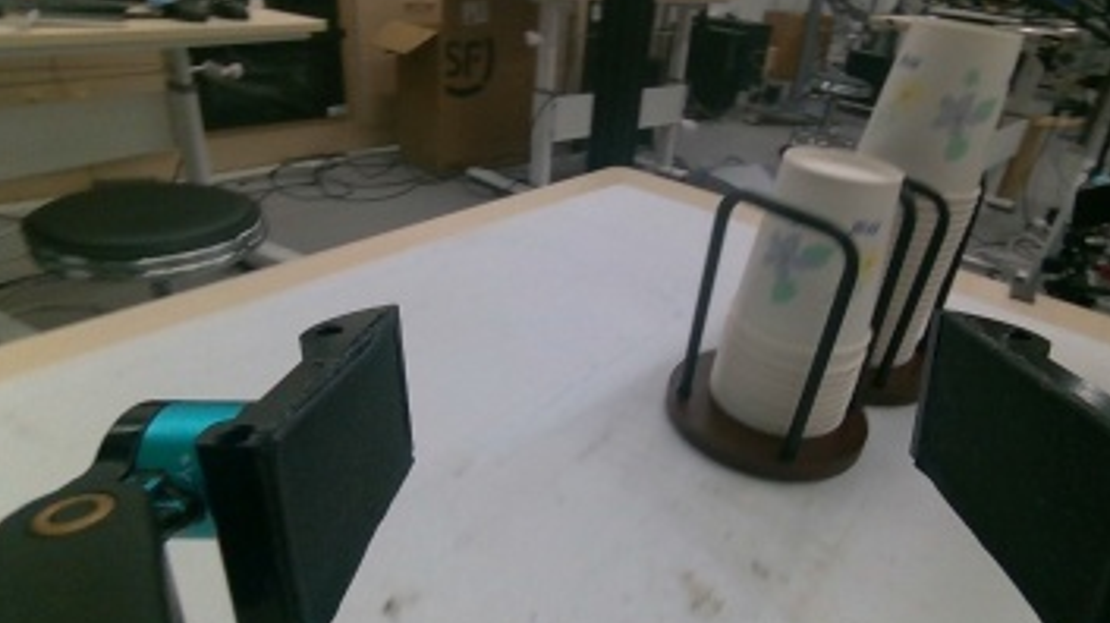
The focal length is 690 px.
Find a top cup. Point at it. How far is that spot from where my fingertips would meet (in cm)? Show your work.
Where the fingertips would meet: at (659, 384), depth: about 11.4 cm
Top cup: at (932, 127), depth: about 34.3 cm
Ahead = object depth - fingertip depth = 34.3 - 11.4 = 22.9 cm
Right of the fingertips: about 15.8 cm
Down from the fingertips: about -11.5 cm
Distance = sqrt(ahead^2 + right^2 + down^2) = sqrt(22.9^2 + 15.8^2 + (-11.5)^2) = 30.1 cm
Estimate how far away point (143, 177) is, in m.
1.786
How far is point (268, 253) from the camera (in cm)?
174.3
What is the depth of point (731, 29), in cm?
357.9
